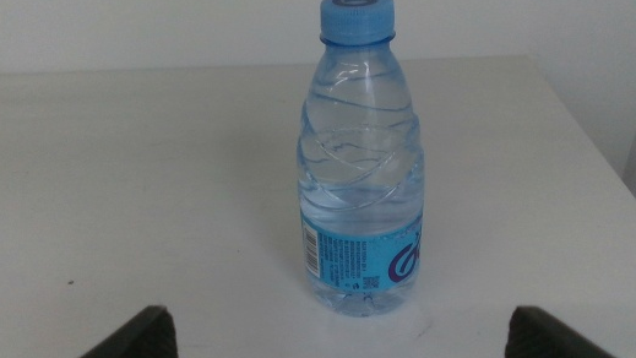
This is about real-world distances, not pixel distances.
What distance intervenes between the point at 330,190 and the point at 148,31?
416 mm

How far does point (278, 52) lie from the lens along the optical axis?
24.01 inches

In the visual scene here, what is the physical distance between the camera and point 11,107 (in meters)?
0.548

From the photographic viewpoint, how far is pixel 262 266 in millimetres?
342

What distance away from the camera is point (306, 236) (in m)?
0.291

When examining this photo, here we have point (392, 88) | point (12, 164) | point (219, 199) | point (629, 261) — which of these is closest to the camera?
point (392, 88)

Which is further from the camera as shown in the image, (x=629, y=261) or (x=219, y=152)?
(x=219, y=152)

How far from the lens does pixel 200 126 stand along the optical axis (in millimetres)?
499

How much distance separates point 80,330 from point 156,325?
0.231 meters

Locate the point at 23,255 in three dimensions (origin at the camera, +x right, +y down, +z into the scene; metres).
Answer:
(-0.191, 0.050, 0.359)

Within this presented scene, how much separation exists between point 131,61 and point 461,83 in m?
0.354

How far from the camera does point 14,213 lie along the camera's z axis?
39.9 cm

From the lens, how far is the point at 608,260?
1.094 ft

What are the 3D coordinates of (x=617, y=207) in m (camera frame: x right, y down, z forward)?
(0.202, 0.020, 0.378)

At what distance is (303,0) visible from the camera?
58.1 cm

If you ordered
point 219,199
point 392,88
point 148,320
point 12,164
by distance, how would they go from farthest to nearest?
point 12,164
point 219,199
point 392,88
point 148,320

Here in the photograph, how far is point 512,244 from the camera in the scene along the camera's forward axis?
34.9 cm

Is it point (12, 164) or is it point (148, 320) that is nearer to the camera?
point (148, 320)

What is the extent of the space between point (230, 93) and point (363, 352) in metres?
0.341

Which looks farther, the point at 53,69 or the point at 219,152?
the point at 53,69

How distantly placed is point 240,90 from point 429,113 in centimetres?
19.1

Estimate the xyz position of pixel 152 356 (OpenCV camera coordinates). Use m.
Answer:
(-0.031, 0.033, 0.102)

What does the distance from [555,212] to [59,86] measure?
0.494m
